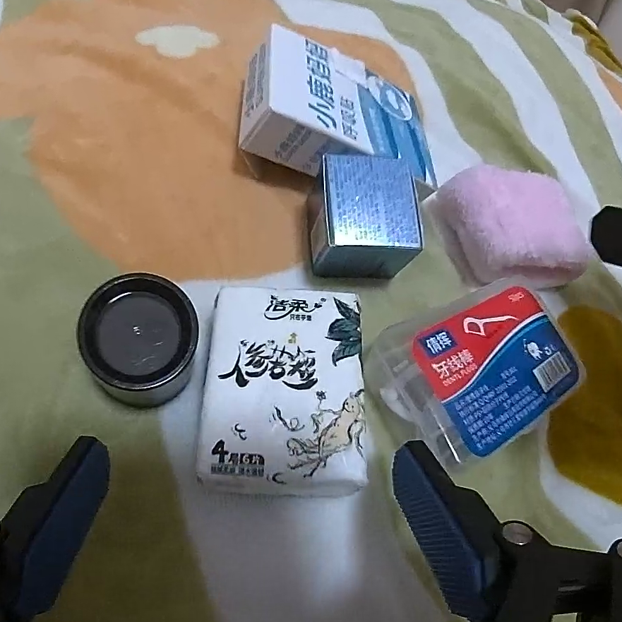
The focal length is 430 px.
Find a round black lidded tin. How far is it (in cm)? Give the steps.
Location: (140, 351)
Endpoints: (77, 326), (195, 353)
Size in the image = √((195 - 77)² + (353 - 326)²) = 121 px
Actual size ≈ 3.5 cm
Depth = focal length · actual size / size in the image = 430 · 3.5 / 121 = 12.4 cm
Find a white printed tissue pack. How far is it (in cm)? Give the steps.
Location: (286, 393)
Endpoints: (203, 388), (364, 397)
Size in the image = √((364 - 203)² + (397 - 388)²) = 161 px
Actual size ≈ 4.6 cm
Depth = focal length · actual size / size in the image = 430 · 4.6 / 161 = 12.3 cm
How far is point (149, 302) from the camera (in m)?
0.125
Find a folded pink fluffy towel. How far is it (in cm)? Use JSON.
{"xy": [510, 227], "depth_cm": 15.2}
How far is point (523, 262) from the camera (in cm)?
15.4
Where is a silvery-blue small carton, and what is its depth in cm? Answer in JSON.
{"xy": [366, 217], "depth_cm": 14.2}
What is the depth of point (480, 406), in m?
0.119
